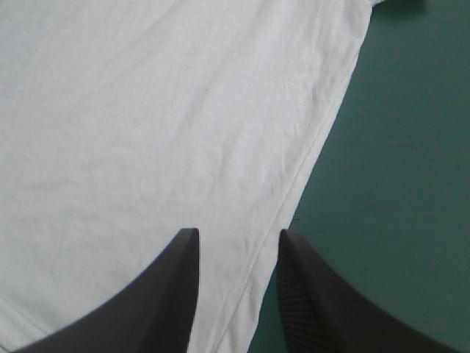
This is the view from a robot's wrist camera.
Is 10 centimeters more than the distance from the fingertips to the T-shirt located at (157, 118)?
no
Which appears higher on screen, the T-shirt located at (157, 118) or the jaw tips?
the T-shirt located at (157, 118)
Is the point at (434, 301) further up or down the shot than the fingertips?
down
